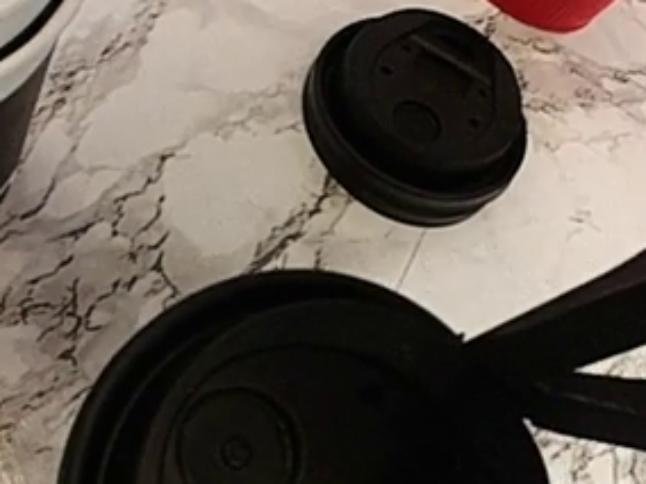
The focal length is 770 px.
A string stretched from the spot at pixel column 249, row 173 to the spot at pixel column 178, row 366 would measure 16.2cm.
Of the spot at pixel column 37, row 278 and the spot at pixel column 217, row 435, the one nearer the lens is the spot at pixel column 217, row 435.
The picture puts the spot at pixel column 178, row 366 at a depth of 11.4cm.
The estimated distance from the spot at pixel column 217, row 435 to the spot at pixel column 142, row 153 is 16.5cm.
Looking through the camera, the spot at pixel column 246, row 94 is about 28.4cm away.
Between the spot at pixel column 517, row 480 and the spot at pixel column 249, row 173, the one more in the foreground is the spot at pixel column 517, row 480.
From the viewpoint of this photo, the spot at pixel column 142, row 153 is 25.8cm away.
